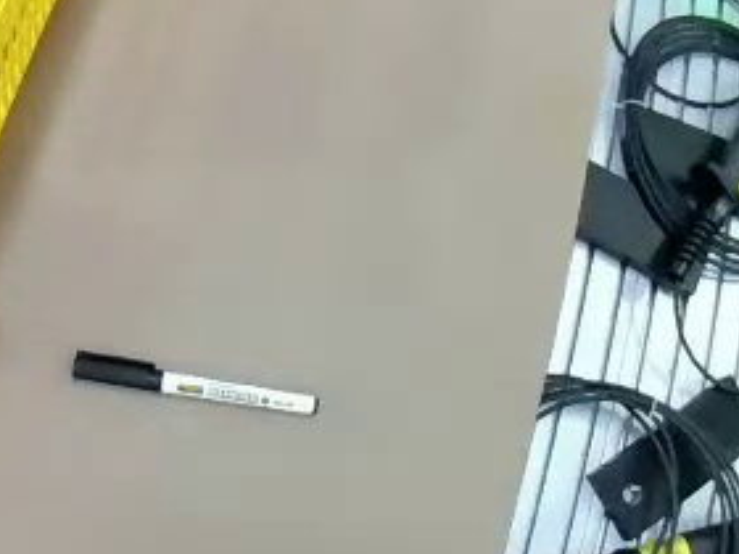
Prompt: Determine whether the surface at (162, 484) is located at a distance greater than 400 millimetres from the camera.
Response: yep

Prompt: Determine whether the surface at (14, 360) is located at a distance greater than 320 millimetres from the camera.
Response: yep

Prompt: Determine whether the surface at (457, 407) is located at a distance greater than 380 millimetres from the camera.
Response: yep

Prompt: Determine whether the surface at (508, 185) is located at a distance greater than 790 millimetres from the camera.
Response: nope

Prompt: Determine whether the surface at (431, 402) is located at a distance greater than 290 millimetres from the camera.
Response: yep

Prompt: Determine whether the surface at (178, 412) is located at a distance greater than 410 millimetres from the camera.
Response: yep

